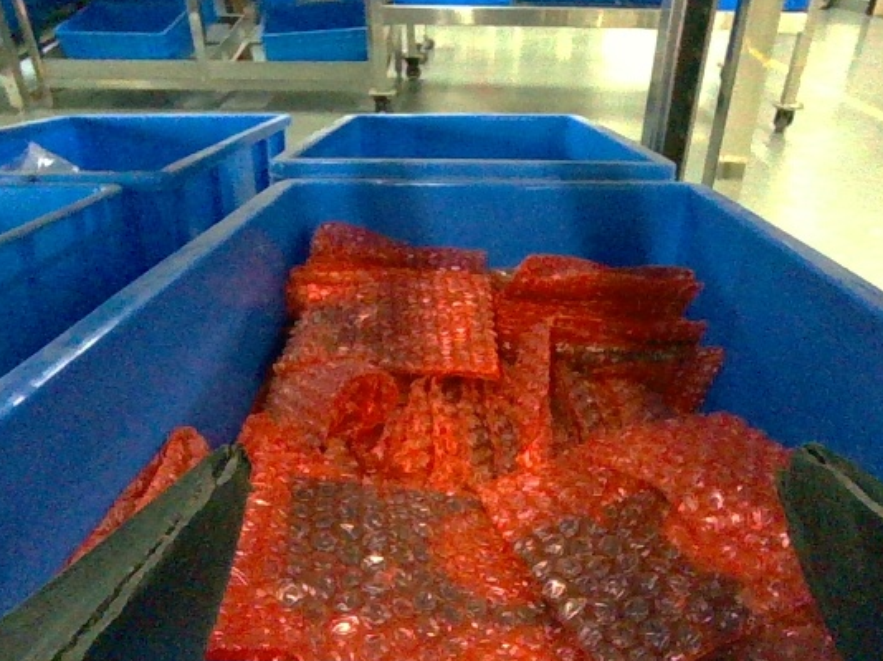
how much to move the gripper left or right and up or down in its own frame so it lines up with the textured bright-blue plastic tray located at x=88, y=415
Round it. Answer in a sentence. To line the gripper up with the textured bright-blue plastic tray located at x=88, y=415 in its own frame, it should move 15 cm left and 9 cm down.
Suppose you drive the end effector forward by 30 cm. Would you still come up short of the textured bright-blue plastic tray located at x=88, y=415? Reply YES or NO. NO
